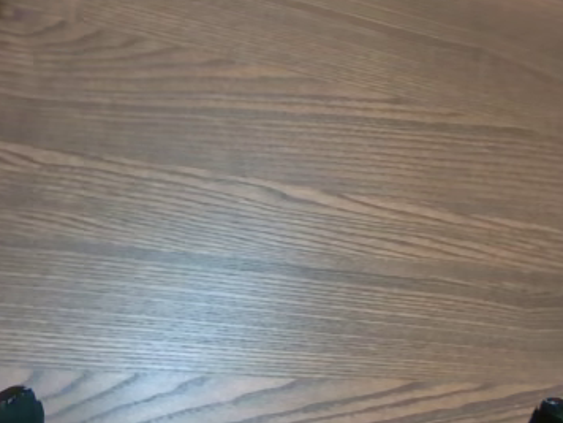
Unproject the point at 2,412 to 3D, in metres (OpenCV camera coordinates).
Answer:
(-0.045, 0.033, 0.082)

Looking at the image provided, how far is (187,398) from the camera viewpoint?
35.8 centimetres

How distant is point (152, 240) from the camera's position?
0.392 metres

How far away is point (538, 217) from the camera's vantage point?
1.785 ft

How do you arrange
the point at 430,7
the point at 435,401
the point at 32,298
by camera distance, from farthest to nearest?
the point at 430,7 > the point at 435,401 > the point at 32,298

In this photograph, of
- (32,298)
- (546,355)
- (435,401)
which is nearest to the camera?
(32,298)

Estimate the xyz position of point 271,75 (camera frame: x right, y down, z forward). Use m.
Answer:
(-0.009, -0.128, 0.491)

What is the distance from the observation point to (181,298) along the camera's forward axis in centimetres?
38.3

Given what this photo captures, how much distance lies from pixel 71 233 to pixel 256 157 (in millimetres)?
164

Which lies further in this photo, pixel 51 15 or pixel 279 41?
pixel 279 41

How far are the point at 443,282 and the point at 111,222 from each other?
29.5 centimetres

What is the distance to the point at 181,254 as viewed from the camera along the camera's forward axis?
39.6cm

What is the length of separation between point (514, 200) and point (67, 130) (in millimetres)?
439

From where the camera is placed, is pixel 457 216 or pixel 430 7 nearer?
pixel 457 216

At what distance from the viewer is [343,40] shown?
54.1cm

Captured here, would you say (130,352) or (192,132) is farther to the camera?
(192,132)

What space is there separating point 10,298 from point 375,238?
0.294 metres

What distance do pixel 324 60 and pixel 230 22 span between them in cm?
10.0

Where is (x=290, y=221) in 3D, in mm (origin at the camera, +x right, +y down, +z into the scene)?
(8, 8, 439)

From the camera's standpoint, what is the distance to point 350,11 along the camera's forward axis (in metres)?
0.561

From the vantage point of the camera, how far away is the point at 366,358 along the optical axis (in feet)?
1.363

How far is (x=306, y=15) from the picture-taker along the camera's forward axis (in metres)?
0.537

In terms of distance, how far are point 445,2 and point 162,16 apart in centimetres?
34.9
